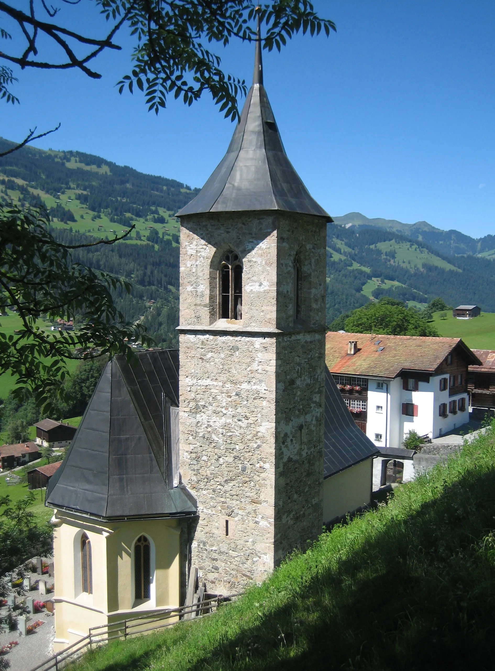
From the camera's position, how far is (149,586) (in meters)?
13.9

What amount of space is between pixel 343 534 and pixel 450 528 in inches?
125

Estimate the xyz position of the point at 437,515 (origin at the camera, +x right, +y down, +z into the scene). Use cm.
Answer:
(277, 263, 784)

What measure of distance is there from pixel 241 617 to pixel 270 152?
410 inches

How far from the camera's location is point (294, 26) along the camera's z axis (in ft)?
17.4

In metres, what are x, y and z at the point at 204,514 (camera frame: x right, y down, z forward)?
(-1.07, 4.50, 13.51)

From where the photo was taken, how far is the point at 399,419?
1473 inches

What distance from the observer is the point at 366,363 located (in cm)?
3806

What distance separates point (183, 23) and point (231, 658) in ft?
23.3

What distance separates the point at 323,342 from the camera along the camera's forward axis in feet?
48.3

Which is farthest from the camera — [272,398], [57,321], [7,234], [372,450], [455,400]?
[455,400]

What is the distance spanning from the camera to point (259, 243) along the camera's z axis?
12695 millimetres

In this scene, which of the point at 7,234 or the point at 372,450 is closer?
the point at 7,234

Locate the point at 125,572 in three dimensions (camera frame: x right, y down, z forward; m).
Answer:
(-3.09, 6.00, 13.64)

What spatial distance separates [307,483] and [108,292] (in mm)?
9950

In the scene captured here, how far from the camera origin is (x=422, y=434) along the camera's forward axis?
36.5 meters

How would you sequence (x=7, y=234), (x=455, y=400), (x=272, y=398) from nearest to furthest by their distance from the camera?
1. (x=7, y=234)
2. (x=272, y=398)
3. (x=455, y=400)

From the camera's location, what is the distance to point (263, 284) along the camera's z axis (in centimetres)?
1273

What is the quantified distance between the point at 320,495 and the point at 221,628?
6.83 metres

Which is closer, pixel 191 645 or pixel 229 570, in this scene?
pixel 191 645

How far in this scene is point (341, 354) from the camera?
4053 cm

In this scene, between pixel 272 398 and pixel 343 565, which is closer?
pixel 343 565

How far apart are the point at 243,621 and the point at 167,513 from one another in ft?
18.5
